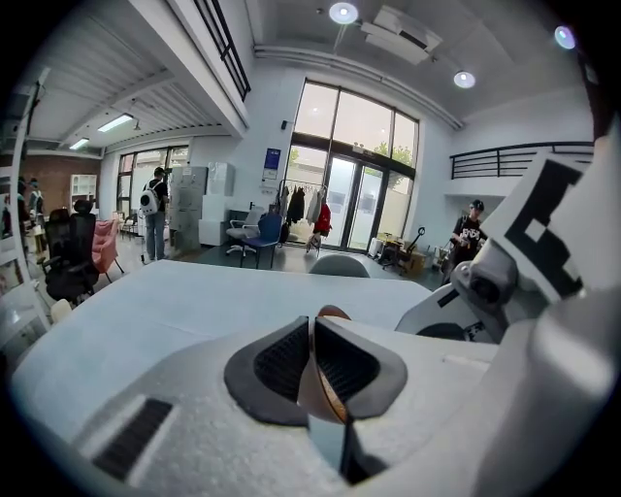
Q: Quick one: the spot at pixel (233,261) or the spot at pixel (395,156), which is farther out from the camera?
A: spot at pixel (395,156)
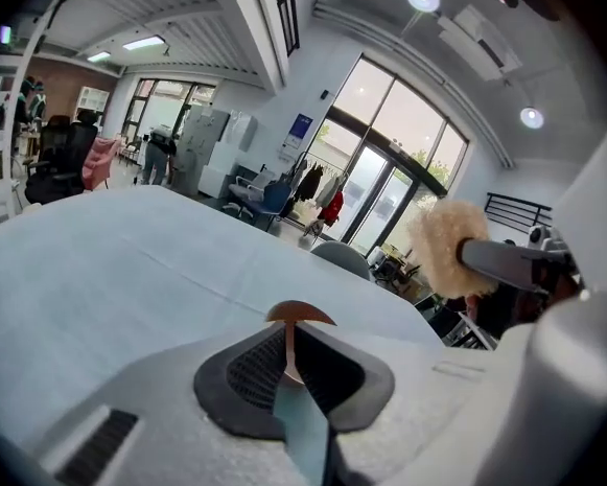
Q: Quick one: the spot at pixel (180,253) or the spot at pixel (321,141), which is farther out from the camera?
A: spot at pixel (321,141)
